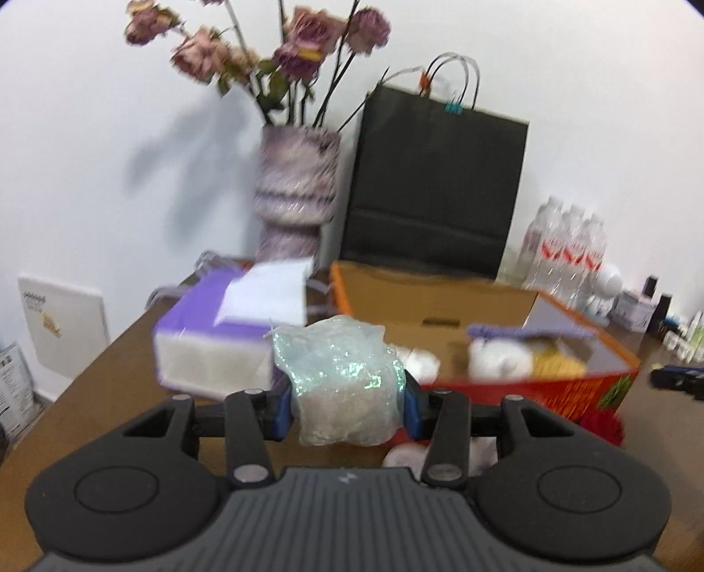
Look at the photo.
between the surface at (445, 113) and the surface at (285, 313) which is further from camera
the surface at (445, 113)
between the surface at (498, 35) and the surface at (125, 209) which is further from camera
the surface at (125, 209)
between the surface at (512, 238) and the surface at (430, 48) which is further from camera
the surface at (512, 238)
